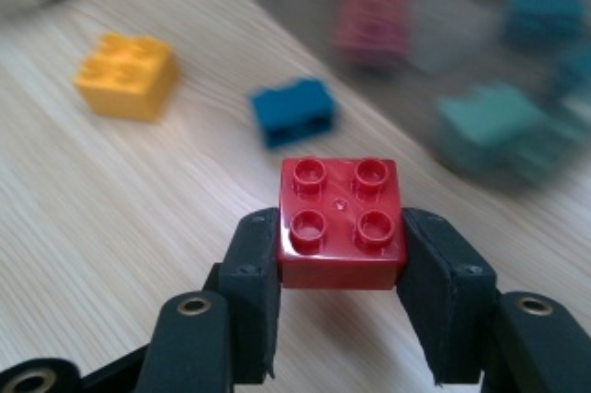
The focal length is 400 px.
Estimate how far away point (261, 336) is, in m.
0.07
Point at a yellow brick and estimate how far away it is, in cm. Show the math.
Location: (125, 79)
Edges: (108, 114), (147, 37)
Size in pixels = sqrt((147 - 108)**2 + (114 - 37)**2) = 86 px
Actual size ~ 3.7 cm
Distance from the camera = focal length * actual size / size in pixels = 400 * 3.7 / 86 = 17.2 cm
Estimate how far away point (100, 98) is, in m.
0.17
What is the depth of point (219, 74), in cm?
18.9
